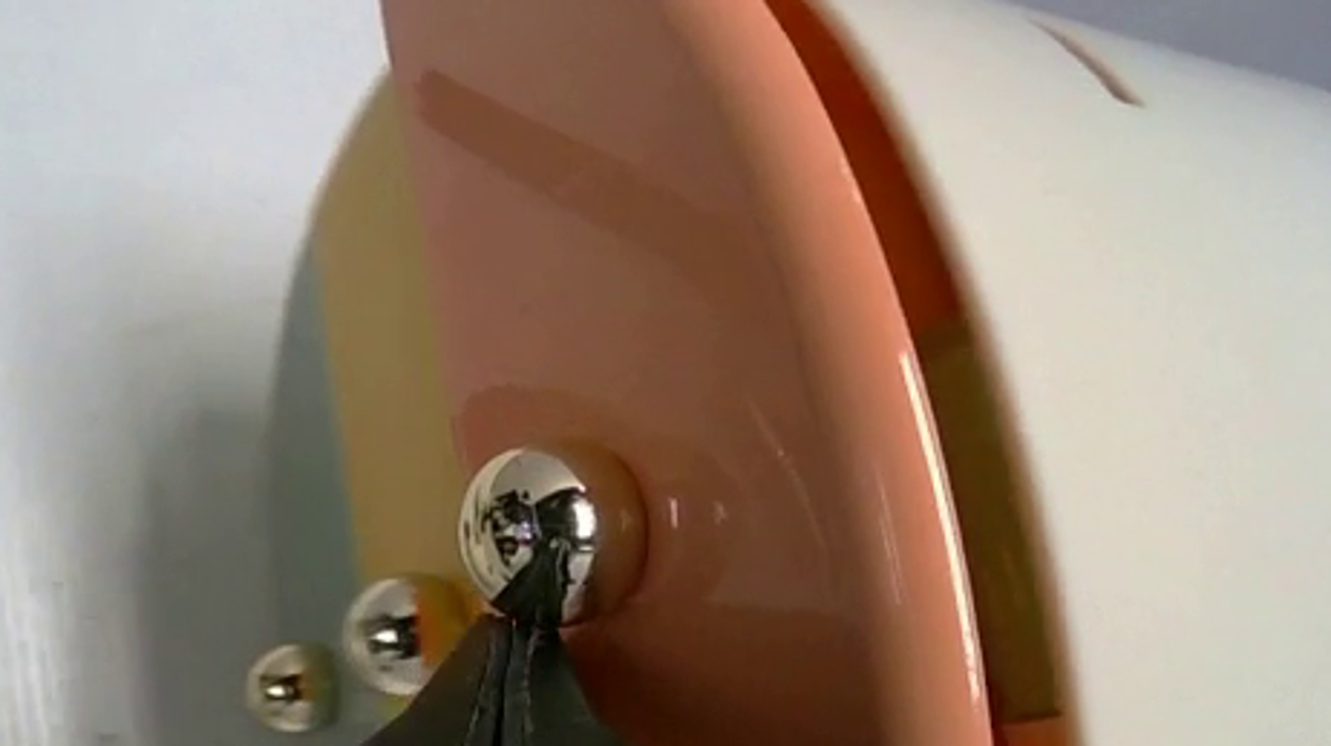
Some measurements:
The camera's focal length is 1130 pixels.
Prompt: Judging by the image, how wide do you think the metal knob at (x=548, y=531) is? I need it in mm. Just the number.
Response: 22

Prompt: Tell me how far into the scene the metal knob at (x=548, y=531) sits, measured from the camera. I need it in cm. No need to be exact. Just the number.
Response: 13

